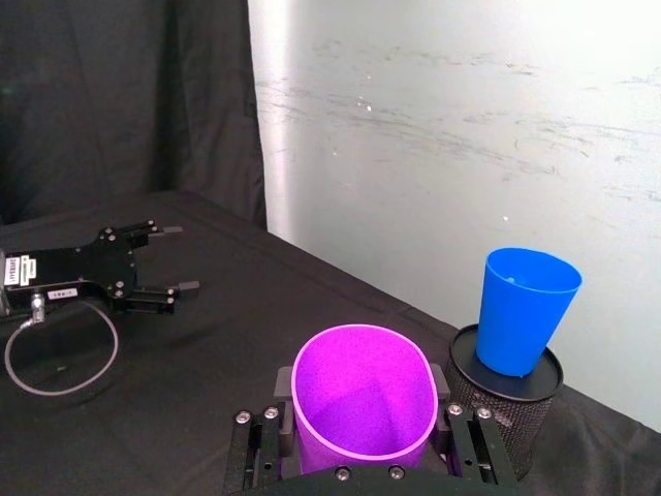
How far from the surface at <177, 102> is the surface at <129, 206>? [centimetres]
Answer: roughly 23.9 centimetres
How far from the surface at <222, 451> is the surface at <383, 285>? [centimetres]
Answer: roughly 67.6 centimetres
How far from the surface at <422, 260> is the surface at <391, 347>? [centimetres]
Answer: roughly 73.1 centimetres
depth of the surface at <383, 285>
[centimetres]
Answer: Roughly 97.5 centimetres from the viewpoint.
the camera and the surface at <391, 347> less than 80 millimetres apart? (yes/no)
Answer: no
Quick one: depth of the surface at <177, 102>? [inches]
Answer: The surface at <177, 102> sits about 33.1 inches away.
